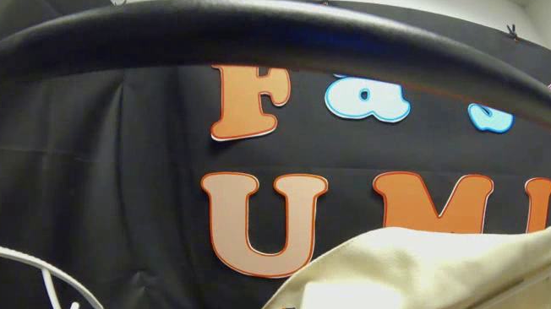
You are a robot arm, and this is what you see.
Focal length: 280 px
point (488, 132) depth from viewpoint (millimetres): 563
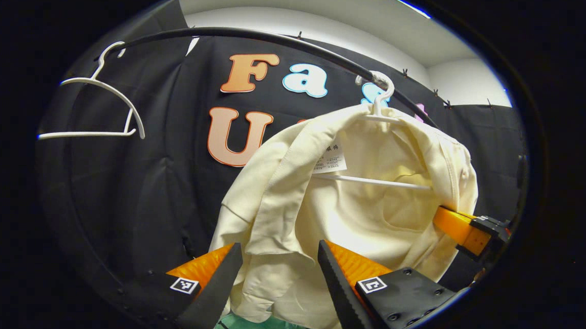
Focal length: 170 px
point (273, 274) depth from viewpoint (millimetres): 225
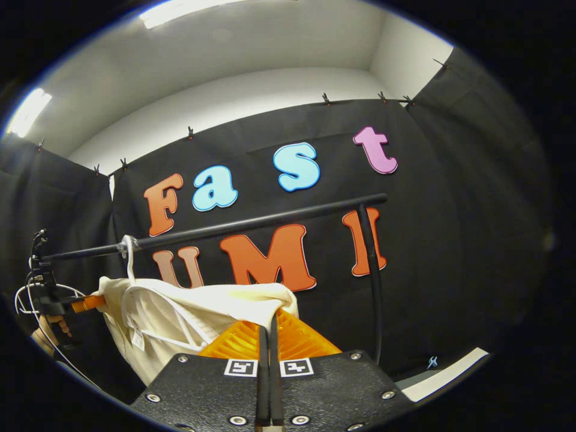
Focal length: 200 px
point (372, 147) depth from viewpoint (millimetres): 853
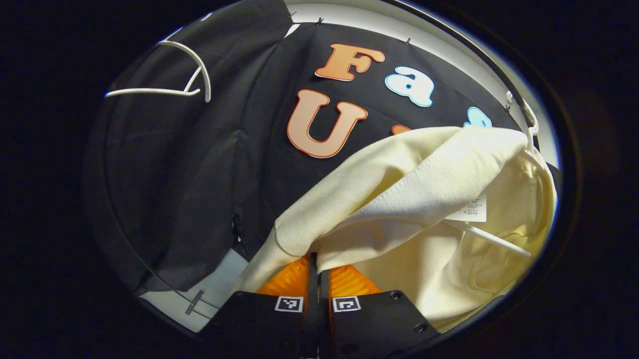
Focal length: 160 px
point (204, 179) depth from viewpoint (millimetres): 627
